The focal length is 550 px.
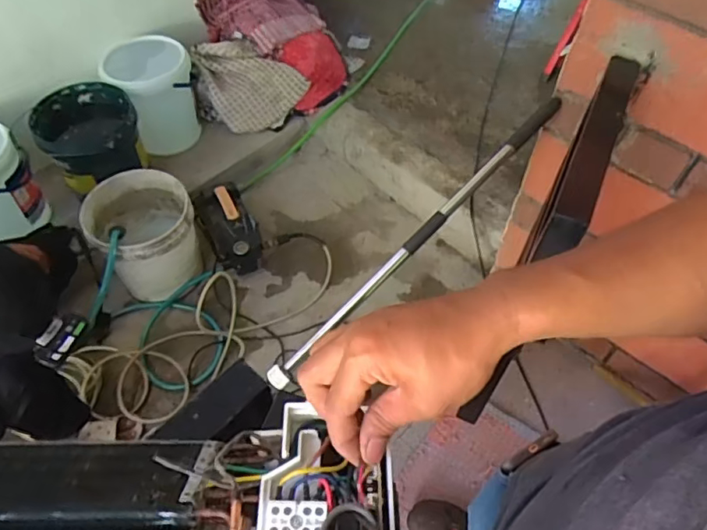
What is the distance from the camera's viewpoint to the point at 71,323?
1.017 metres

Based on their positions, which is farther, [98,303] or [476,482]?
[98,303]

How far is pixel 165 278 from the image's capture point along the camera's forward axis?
166.2 centimetres

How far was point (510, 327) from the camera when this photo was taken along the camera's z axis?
0.341m

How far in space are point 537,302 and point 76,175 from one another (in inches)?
65.36

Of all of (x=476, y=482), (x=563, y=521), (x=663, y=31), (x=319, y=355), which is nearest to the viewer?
(x=563, y=521)

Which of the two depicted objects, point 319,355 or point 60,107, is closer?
point 319,355

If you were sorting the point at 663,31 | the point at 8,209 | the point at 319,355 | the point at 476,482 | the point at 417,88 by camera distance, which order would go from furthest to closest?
the point at 417,88, the point at 8,209, the point at 476,482, the point at 663,31, the point at 319,355

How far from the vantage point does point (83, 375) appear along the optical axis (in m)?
1.552

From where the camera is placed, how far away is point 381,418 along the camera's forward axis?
0.370 meters

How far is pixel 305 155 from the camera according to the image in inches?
79.49

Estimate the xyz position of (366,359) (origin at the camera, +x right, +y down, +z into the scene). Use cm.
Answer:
(0.8, 5.9, 34.2)

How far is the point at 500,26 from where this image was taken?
2.194 m

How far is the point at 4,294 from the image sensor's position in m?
0.933

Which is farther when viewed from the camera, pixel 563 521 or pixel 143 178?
pixel 143 178

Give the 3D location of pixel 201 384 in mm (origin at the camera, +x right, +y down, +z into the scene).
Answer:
(-435, 342, 1568)

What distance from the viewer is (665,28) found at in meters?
0.878

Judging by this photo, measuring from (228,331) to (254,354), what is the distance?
0.110m

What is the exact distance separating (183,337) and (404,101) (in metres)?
1.135

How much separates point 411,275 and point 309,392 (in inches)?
55.63

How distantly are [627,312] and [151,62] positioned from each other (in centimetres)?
185.6

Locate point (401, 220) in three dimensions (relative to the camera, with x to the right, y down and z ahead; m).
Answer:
(0.166, -0.154, 1.887)

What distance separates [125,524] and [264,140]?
1.772 m
